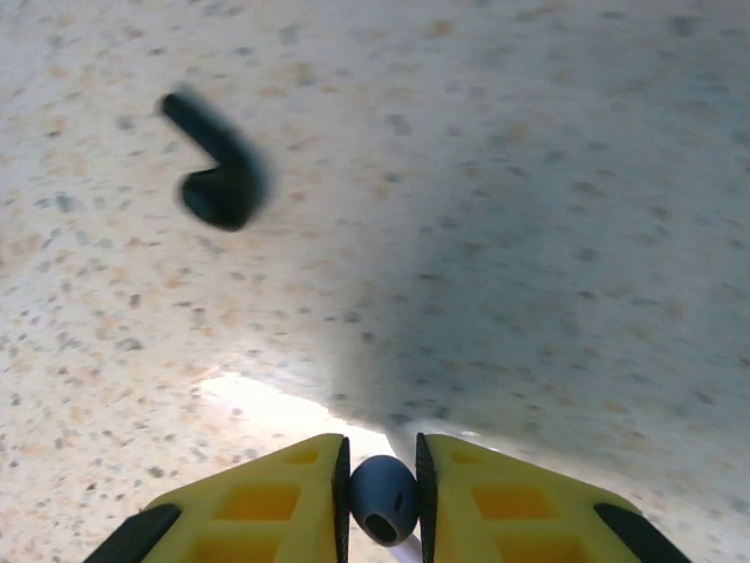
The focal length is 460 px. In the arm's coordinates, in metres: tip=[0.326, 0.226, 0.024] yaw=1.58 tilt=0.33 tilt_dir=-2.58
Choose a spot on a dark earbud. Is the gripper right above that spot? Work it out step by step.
Dark earbud: at (384, 499)
Where the gripper would land: (383, 456)
Offset right in the image ≈ 0.002 m
Offset up in the image ≈ -0.003 m
Image right, in the arm's axes = (cos(yaw), sin(yaw)) = (cos(1.58), sin(1.58)) = (-0.009, 1.000)
Image up, in the arm's axes = (-sin(yaw), cos(yaw)) = (-1.000, -0.009)
Move = offset right × image right + offset up × image up = 0.002 × (-0.009, 1.000) + (-0.003) × (-1.000, -0.009) = (0.003, 0.002) m
Goal = tip + move = (0.326, 0.226) + (0.003, 0.002) = (0.329, 0.228) m
Length of the move = √(0.003² + 0.002²) = 0.004 m
Lined up (within 0.02 m)? 0.004 < 0.02, so yes
